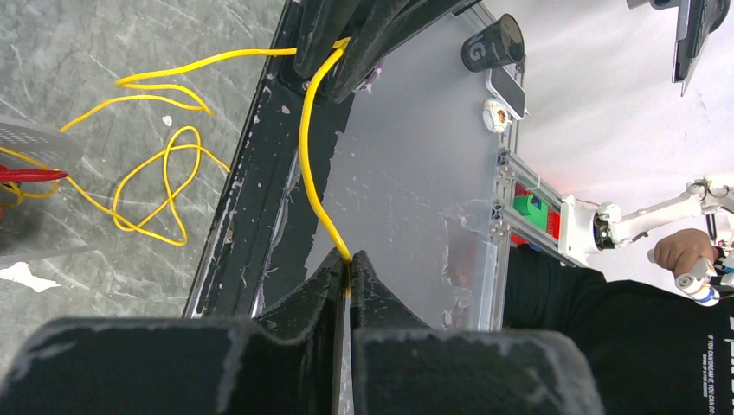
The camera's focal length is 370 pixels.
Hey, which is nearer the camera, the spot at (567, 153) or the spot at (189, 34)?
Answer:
spot at (189, 34)
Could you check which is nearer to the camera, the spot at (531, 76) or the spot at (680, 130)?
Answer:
spot at (531, 76)
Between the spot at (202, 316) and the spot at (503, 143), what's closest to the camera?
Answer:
spot at (202, 316)
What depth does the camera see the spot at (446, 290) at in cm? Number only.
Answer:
62.9
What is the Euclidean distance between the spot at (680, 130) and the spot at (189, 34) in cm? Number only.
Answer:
174.4
